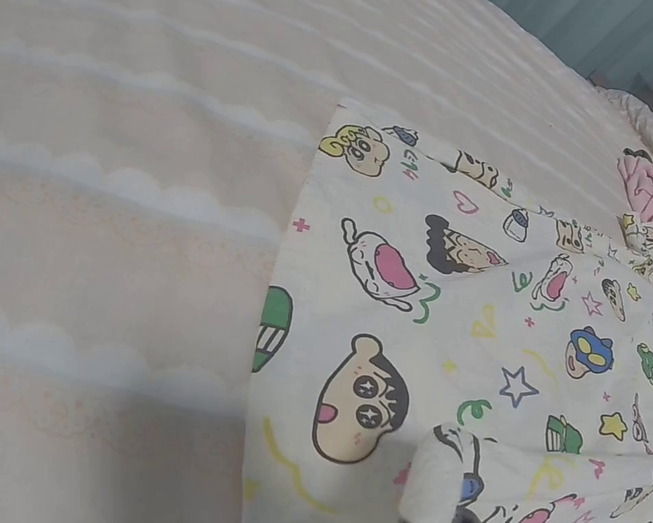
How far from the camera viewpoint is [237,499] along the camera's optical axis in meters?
0.106

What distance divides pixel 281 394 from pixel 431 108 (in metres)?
0.281

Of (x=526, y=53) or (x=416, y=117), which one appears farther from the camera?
(x=526, y=53)

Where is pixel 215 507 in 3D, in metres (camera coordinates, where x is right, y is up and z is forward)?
(-0.041, -0.077, 0.102)

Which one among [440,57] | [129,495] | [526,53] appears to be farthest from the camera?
[526,53]

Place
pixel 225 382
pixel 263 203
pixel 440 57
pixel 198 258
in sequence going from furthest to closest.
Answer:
1. pixel 440 57
2. pixel 263 203
3. pixel 198 258
4. pixel 225 382

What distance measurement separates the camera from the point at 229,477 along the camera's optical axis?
11.0 cm

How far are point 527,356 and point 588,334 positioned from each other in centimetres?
8.3

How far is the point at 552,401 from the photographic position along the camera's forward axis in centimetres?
16.3

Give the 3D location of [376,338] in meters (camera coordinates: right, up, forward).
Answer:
(0.021, -0.033, 0.153)

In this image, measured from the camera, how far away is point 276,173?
0.640 ft

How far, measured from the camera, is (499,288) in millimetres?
194

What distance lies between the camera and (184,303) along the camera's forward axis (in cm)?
14.1

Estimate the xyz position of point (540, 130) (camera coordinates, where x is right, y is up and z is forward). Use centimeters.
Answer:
(27.4, 19.0, 41.9)

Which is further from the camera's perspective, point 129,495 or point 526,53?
point 526,53

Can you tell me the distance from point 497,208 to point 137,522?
28.0 cm

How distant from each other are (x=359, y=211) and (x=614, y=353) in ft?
0.731

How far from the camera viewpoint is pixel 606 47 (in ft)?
3.810

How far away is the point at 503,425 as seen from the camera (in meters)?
0.143

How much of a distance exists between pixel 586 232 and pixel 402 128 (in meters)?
0.203

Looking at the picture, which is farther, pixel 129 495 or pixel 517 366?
pixel 517 366

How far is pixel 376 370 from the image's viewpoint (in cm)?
14.4

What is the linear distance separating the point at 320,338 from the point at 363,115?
16.5 centimetres
